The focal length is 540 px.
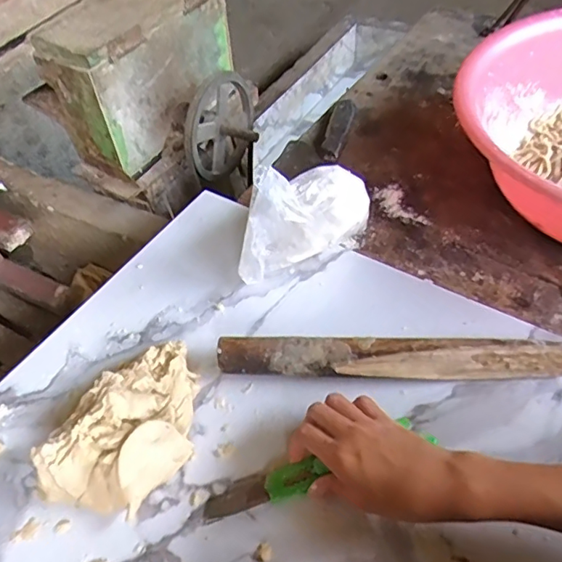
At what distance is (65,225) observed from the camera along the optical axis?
1028mm

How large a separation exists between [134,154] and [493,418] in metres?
0.76

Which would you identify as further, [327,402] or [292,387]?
[292,387]

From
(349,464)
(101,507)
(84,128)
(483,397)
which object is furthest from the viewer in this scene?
(84,128)

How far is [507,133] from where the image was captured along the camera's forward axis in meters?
0.68

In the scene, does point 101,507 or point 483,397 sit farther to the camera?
point 483,397

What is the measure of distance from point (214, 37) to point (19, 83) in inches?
30.75

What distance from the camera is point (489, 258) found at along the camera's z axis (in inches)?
22.94

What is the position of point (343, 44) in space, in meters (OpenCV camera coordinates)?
(0.265, -1.010, 2.289)

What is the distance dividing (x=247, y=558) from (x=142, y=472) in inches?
4.05

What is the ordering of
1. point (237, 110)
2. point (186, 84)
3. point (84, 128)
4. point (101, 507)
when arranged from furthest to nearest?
1. point (237, 110)
2. point (186, 84)
3. point (84, 128)
4. point (101, 507)

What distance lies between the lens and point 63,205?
3.368 ft

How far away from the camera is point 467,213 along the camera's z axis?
0.63 metres

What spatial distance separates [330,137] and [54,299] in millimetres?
623

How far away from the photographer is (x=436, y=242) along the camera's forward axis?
1.982 feet

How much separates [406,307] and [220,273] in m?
0.20

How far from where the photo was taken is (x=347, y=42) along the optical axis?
2336 mm

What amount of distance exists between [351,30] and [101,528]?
91.71 inches

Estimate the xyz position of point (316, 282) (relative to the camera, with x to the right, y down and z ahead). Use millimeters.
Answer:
(38, 2, 564)

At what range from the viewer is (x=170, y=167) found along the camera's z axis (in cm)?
101.9

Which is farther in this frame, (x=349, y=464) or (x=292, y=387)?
(x=292, y=387)

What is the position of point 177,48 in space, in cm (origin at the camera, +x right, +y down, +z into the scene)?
(-18.6, -41.7, 96.1)

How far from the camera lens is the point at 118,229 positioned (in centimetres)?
96.7
